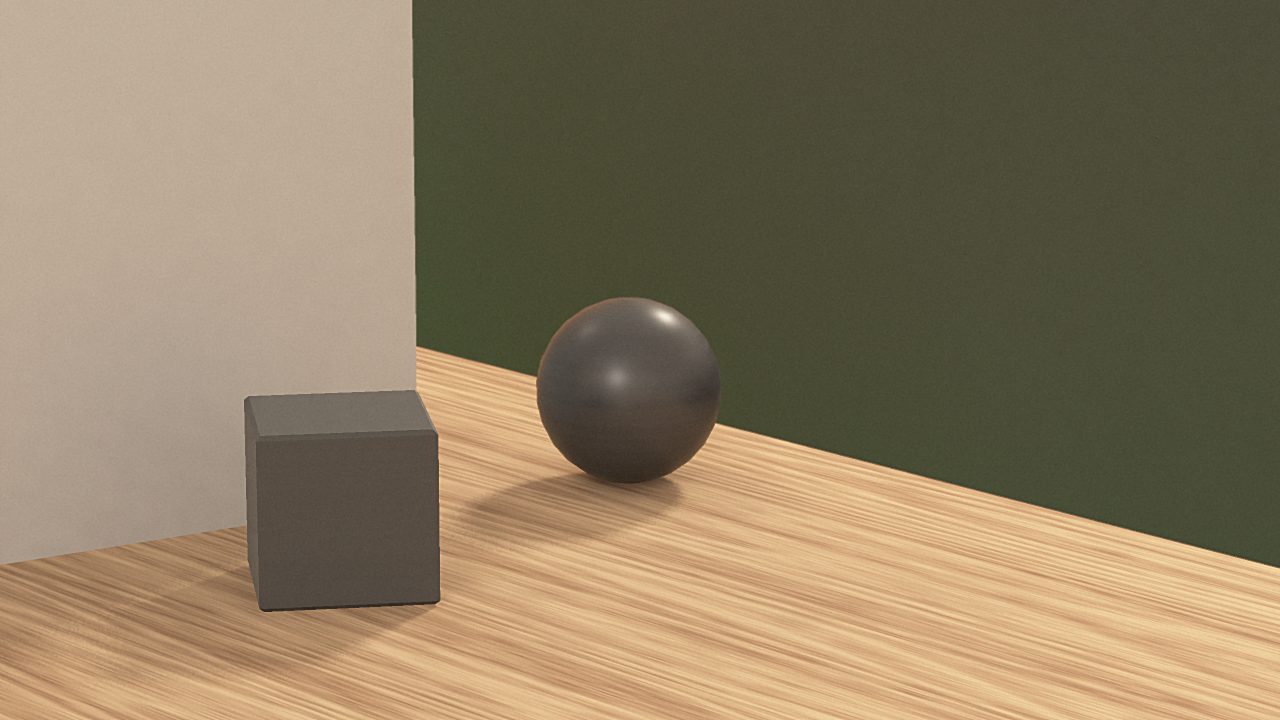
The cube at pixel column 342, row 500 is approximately 0.046m in width.
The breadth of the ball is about 0.049m.
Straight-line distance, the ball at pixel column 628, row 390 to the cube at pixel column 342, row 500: 0.119m.
